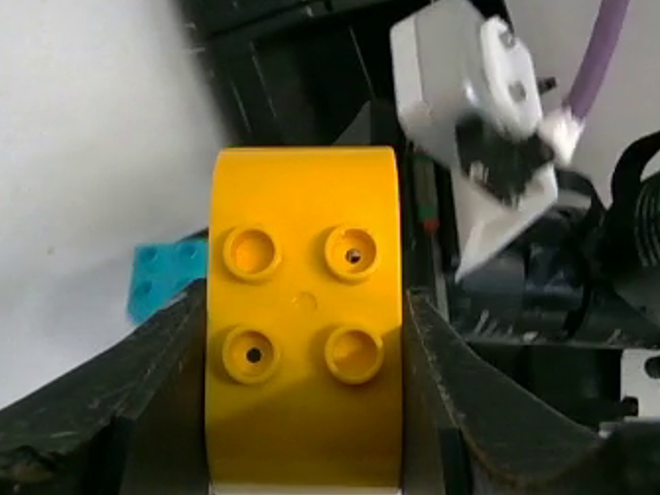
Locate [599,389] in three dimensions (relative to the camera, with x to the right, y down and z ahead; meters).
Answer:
(0.182, 0.095, 0.521)

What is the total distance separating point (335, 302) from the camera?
12.9cm

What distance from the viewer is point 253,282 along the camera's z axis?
130mm

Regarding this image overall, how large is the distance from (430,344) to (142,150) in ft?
1.20

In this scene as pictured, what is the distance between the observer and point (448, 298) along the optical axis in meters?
0.26

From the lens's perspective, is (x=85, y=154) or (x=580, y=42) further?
(x=580, y=42)

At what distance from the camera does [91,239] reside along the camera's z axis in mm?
418

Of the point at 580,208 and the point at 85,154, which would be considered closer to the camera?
the point at 580,208

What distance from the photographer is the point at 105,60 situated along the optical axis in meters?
0.44

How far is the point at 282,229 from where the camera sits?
0.13 metres

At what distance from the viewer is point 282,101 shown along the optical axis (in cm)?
53.3

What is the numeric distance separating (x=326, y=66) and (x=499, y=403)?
1.657 ft

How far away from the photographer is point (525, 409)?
0.284ft

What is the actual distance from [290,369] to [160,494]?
32 millimetres

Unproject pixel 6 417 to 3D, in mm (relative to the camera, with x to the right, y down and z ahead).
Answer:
(-35, 18, 85)

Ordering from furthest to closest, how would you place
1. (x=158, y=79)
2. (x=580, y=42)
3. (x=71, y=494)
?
(x=580, y=42) > (x=158, y=79) > (x=71, y=494)

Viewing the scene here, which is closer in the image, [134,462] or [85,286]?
[134,462]

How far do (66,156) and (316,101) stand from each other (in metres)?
0.20

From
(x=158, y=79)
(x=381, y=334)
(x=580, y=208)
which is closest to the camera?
(x=381, y=334)

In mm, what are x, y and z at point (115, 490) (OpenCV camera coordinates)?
(-22, 25, 81)

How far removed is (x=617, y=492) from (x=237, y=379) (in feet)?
0.30

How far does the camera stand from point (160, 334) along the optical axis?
0.12 m

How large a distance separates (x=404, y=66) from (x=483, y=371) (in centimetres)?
14.5
